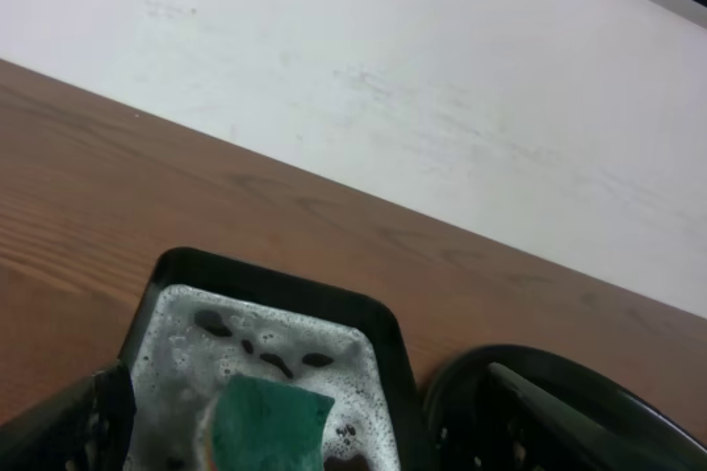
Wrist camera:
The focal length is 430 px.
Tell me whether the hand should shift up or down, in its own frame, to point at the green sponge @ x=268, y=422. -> down
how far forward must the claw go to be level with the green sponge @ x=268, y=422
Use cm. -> 9 cm
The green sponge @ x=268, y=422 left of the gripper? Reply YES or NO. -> YES
